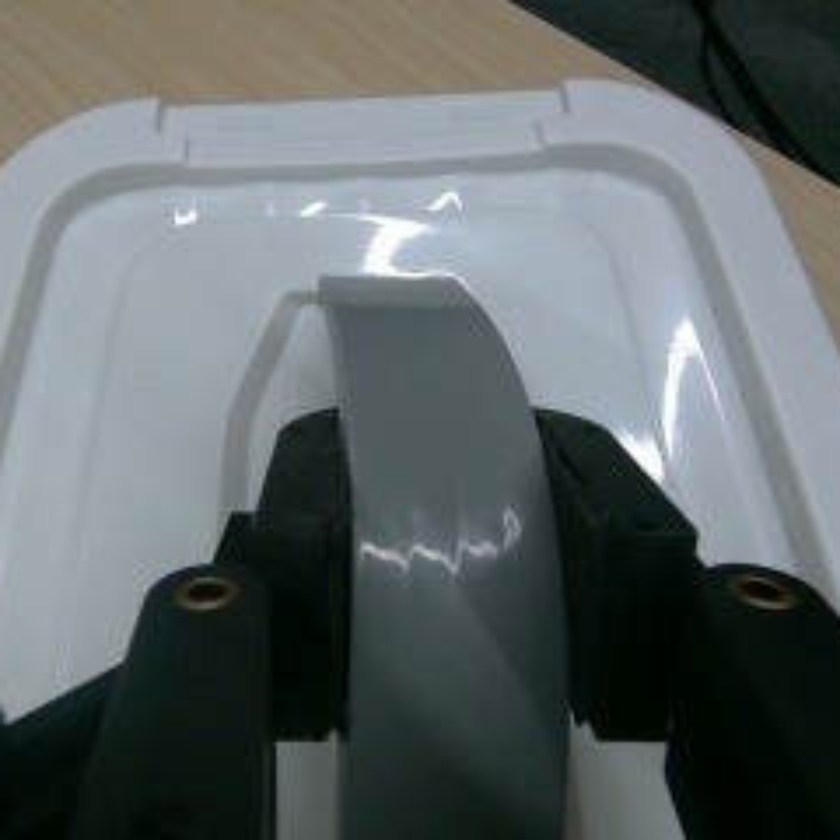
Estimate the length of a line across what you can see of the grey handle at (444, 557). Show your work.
Actual size ≈ 2.3 cm
Edge pixels: (353, 561), (559, 554)
Apparent size = √((559 − 353)² + (561 − 554)²) = 206 px
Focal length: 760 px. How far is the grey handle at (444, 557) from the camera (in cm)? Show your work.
Distance from the camera = focal length × actual size / apparent size = 760 × 2.3 / 206 = 8.5 cm
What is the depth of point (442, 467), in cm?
9.0
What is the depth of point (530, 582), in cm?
8.4
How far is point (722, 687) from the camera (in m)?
0.06
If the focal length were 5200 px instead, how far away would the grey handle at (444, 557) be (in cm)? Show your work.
Distance from the camera = focal length × actual size / apparent size = 5200 × 2.3 / 206 = 58.1 cm
